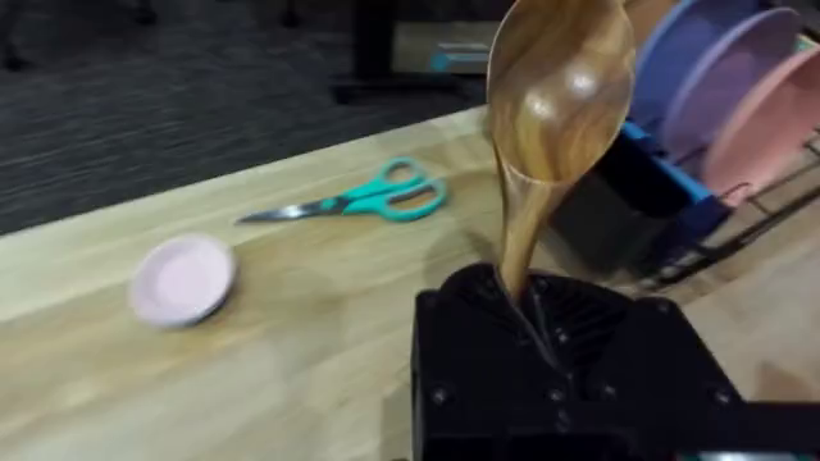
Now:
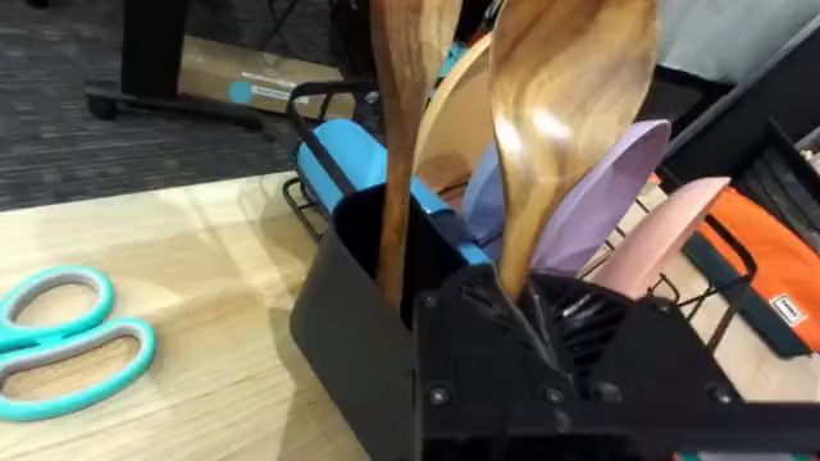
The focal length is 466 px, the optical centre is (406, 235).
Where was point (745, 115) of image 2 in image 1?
out of view
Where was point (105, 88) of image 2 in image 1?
[342, 79]
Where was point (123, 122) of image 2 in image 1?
[356, 104]
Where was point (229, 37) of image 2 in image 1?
[425, 16]
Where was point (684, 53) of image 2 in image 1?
out of view
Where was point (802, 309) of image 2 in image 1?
out of view
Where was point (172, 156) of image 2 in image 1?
[393, 125]
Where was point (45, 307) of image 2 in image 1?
[393, 177]
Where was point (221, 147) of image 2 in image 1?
[428, 112]
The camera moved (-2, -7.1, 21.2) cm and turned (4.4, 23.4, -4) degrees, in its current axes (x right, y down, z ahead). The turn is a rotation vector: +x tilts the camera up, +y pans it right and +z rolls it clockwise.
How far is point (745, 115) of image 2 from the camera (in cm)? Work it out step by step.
In image 1: out of view, so can't triangulate
Estimated depth ≈ 172.5 cm
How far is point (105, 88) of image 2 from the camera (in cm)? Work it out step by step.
In image 1: (342, 79)
Lens distortion: small
With the camera's turn undone = (342, 79) rotated by (-4.4, -23.4, 4) degrees = (141, 86)
Shift in x = 141 − 105 = 36 px
Pixels from centre = 141 − 406 = -265 px
Depth = (focal length × move right − pixels from centre × move ahead) ÷ shift = (466 × (-2) − (-265) × 21.2) ÷ 36 = (-932 − (-5618)) ÷ 36 = 4686 ÷ 36 = 130.2 cm
